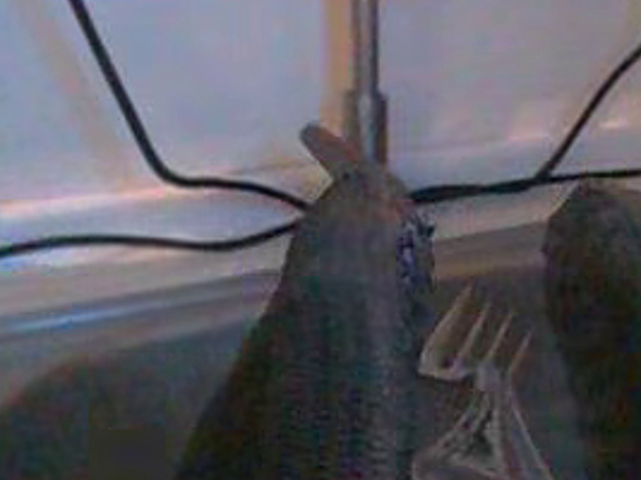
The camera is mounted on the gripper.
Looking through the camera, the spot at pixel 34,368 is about 0.45 m away.
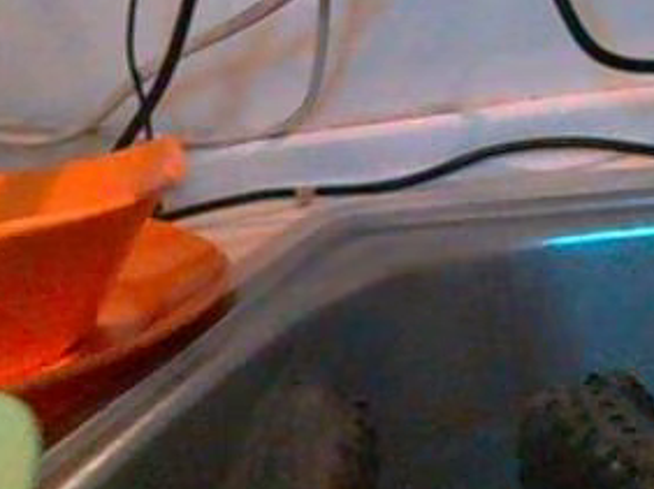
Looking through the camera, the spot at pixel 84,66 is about 0.58 m away.
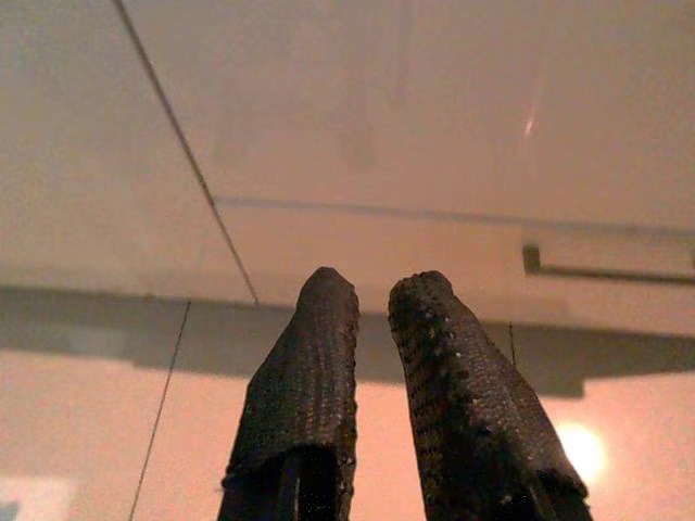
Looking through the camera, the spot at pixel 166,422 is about 0.70 m away.
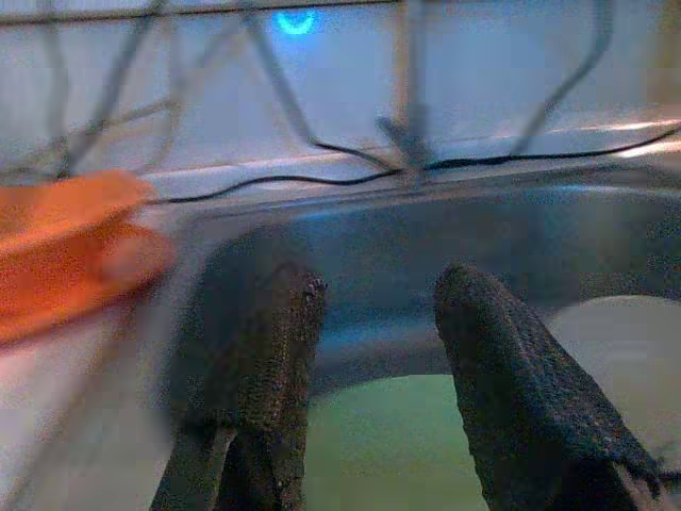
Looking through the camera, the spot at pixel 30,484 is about 0.15 m away.
